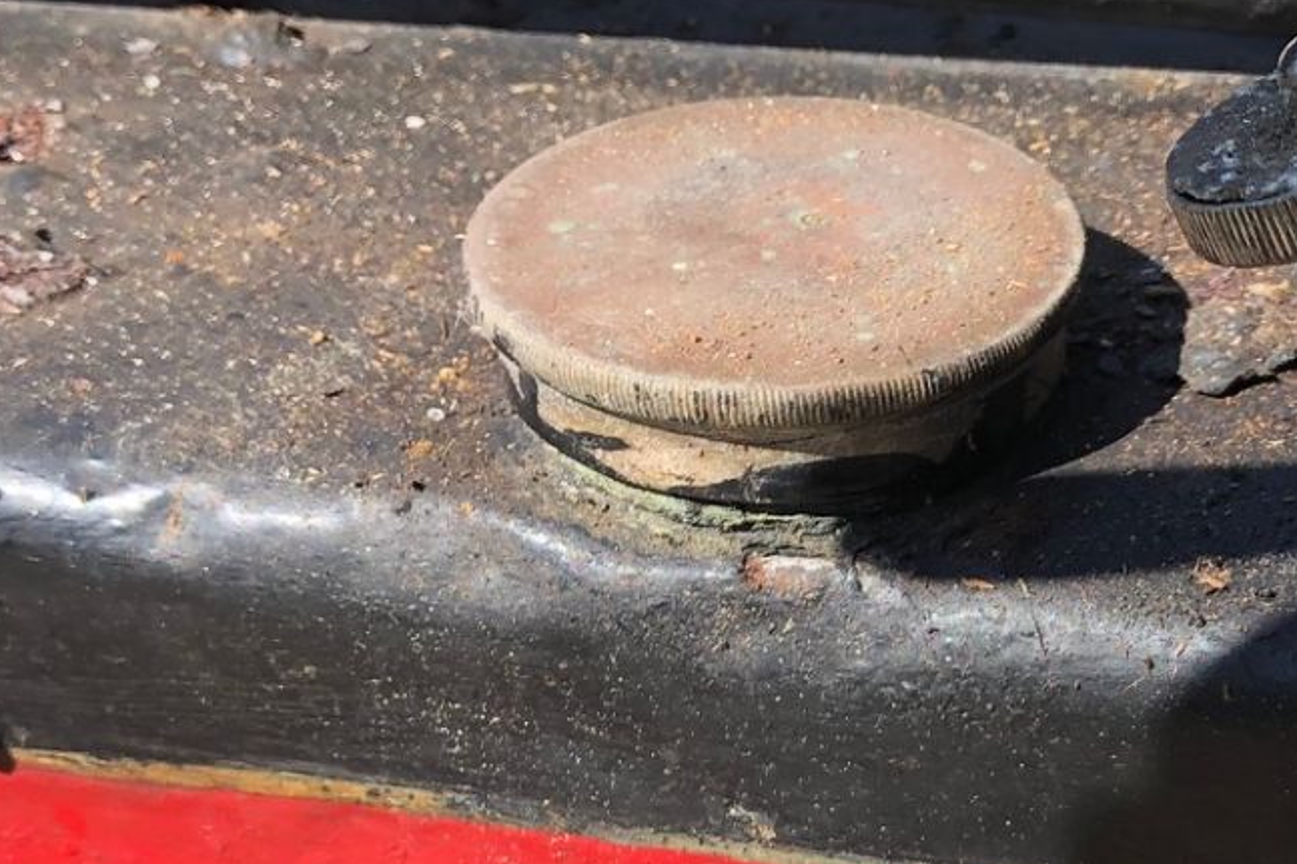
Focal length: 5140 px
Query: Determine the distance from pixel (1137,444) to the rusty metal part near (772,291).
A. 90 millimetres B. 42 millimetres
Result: B
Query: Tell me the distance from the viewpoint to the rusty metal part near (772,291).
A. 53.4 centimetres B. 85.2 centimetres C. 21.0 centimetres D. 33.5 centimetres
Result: A
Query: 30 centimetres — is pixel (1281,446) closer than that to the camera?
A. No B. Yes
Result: A
